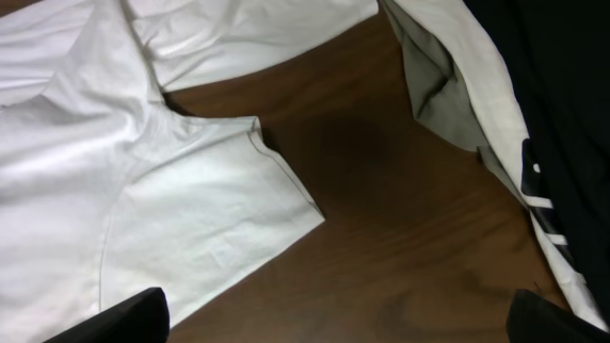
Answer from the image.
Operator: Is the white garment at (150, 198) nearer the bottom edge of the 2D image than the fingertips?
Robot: no
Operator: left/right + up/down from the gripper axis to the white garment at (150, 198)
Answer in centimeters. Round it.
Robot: left: 17, down: 7
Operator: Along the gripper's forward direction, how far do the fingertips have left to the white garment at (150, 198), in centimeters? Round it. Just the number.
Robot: 21
